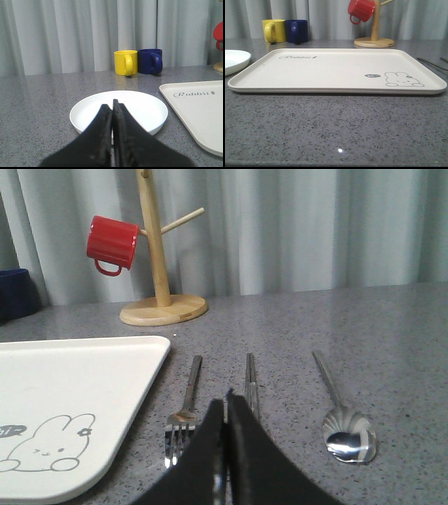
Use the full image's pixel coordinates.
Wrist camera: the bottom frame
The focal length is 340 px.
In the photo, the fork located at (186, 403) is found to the left of the gripper.
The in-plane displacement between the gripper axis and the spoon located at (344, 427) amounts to 3.6 inches to the right and 3.7 inches down.
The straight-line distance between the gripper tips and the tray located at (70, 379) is 12.6 inches.
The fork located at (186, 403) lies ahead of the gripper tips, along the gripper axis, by 7.0 inches.
